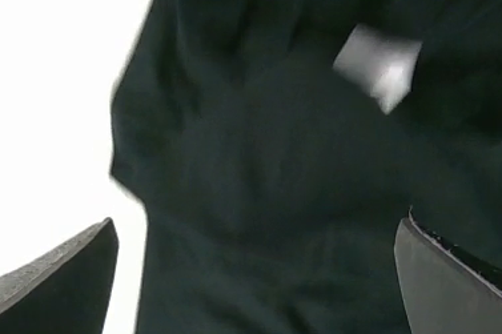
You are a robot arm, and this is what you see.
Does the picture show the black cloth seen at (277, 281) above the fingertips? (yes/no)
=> No.
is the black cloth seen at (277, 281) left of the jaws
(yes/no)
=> No.
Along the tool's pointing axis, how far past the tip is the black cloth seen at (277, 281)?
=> Approx. 6.5 centimeters.
